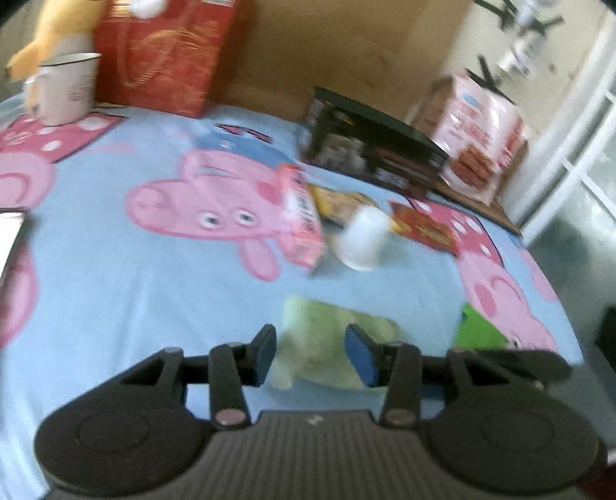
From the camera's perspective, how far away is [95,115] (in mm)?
245

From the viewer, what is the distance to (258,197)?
0.824 feet

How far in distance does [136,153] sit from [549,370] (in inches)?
15.70

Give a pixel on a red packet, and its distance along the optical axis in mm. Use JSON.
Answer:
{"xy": [424, 227], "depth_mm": 320}

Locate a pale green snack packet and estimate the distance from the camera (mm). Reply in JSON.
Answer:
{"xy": [327, 330], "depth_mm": 155}

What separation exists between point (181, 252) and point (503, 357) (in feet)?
0.763

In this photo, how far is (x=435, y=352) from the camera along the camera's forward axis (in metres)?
0.210

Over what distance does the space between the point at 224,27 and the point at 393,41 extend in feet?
0.954

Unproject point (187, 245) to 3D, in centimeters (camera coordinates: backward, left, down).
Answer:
(-18.5, 8.9, -1.3)

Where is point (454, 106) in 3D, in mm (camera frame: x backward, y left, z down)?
(-438, -264, -301)

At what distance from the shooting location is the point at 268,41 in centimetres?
35.8

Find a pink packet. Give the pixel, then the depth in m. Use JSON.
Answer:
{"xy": [299, 215], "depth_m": 0.221}

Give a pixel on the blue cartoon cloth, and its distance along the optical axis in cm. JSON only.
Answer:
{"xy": [154, 292], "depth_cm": 15.3}

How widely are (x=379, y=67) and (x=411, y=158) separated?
8.67 inches

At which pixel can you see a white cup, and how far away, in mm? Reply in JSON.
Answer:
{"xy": [362, 240], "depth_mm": 225}

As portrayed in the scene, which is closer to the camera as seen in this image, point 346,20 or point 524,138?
point 346,20

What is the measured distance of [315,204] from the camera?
257mm

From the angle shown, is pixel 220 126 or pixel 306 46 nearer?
pixel 220 126

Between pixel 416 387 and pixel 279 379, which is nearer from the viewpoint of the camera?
pixel 416 387

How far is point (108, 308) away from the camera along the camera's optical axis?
0.132 metres

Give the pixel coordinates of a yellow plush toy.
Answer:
(50, 42)

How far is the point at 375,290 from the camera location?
0.752 ft

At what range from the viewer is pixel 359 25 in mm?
348
